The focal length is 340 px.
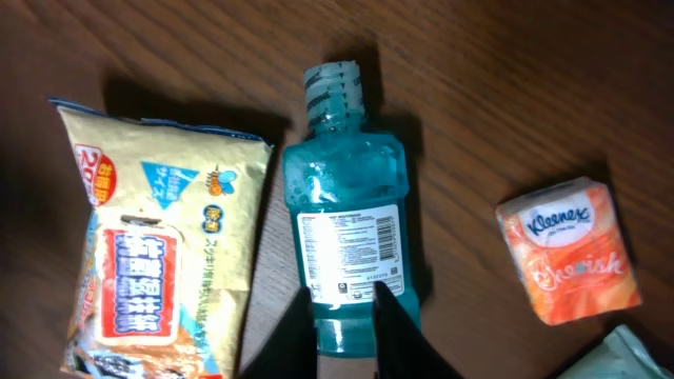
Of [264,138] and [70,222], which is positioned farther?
[70,222]

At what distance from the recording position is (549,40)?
19.1 cm

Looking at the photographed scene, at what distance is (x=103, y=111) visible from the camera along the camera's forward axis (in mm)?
238

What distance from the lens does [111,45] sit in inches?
8.94

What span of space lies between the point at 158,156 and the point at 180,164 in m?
0.014

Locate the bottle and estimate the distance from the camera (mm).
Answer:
(344, 190), 183 mm

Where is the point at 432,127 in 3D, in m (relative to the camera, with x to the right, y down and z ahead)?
(0.060, -0.037, 0.210)

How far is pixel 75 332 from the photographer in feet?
0.777

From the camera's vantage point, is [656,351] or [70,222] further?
[70,222]

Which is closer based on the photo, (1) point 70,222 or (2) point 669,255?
(2) point 669,255

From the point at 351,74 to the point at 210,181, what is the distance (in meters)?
0.103

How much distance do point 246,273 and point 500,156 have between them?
181mm

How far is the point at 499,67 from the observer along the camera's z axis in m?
0.197

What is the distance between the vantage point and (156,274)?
219mm

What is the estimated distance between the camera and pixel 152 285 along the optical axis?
22.1 centimetres

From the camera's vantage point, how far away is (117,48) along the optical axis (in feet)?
0.744

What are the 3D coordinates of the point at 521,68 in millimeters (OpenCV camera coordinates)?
(109, -69, 196)
